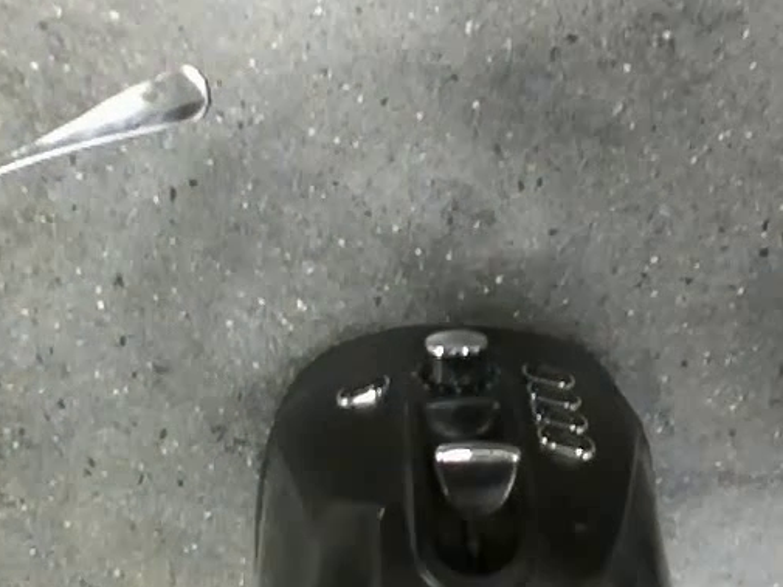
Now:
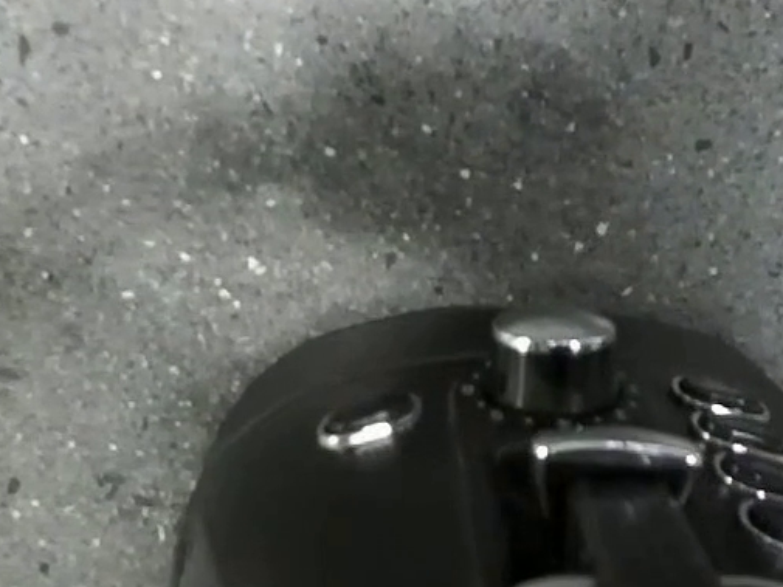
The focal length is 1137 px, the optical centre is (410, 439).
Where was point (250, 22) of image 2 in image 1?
[295, 176]
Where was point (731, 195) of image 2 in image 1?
[571, 259]
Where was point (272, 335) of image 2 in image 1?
[311, 344]
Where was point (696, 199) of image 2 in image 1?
[552, 261]
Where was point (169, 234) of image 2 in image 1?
[252, 289]
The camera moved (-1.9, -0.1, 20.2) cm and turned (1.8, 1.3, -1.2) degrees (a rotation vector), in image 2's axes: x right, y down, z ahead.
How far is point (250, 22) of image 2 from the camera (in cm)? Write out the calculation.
Match in image 1: (295, 176)
Lens distortion: small
Without the rotation = (295, 176) rotated by (-1.8, -1.3, 1.2) degrees = (275, 210)
Shift in y = 210 - 22 = 188 px
Pixels from centre = 210 - 439 = -229 px
Depth = (focal length · move down - pixels from centre · move ahead) / shift = (1137 · (-0.1) - (-229) · 20.2) / 188 = (-113.7 - (-4625.8)) / 188 = 4512.1 / 188 = 24.0 cm
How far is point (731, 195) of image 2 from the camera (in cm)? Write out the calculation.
Match in image 1: (571, 259)
Lens distortion: small
Without the rotation = (571, 259) rotated by (-1.8, -1.3, 1.2) degrees = (547, 299)
Shift in x = 547 - 731 = -184 px
Pixels from centre = 547 - 410 = 137 px
Depth = (focal length · move right - pixels from centre · move ahead) / shift = (1137 · (-1.9) - 137 · 20.2) / (-184) = (-2160.3 - 2767.4) / (-184) = -4927.7 / (-184) = 26.8 cm
